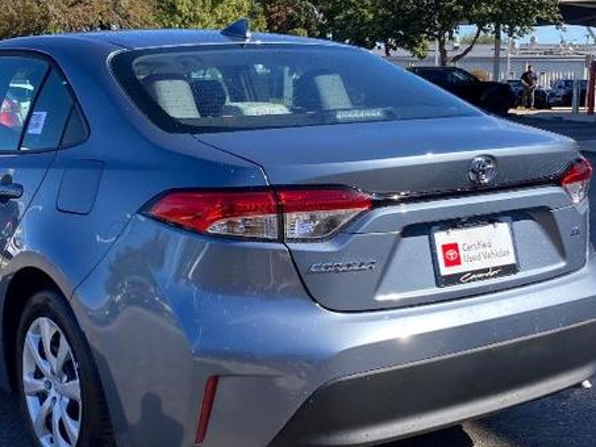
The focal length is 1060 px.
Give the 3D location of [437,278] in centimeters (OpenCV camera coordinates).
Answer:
(43, 17, 329)

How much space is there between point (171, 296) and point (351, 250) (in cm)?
54

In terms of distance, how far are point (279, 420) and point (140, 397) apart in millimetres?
456

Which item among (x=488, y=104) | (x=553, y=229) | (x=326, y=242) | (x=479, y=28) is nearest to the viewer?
(x=326, y=242)

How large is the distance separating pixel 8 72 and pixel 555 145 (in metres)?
2.23

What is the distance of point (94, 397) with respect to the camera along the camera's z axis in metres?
3.40

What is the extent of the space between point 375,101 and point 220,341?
4.52 feet

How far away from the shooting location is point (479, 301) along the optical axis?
3359 millimetres

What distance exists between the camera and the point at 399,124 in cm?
362

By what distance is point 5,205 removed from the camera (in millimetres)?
3876

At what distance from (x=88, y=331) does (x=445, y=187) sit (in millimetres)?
1206

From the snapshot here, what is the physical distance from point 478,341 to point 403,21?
115ft

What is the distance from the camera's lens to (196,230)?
3.08 meters

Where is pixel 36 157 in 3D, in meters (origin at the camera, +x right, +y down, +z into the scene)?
(-0.96, -0.24, 3.85)

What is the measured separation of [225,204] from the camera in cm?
306

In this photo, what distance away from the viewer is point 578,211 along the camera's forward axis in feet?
12.4

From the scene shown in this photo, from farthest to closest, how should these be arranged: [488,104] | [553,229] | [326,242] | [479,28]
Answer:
[479,28], [488,104], [553,229], [326,242]

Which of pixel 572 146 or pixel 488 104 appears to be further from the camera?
pixel 488 104

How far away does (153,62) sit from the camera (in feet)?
12.9

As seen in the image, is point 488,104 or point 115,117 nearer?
point 115,117

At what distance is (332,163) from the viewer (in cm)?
313

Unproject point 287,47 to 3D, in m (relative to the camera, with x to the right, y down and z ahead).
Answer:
(-0.04, -0.72, 4.38)

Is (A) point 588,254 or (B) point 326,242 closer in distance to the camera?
(B) point 326,242
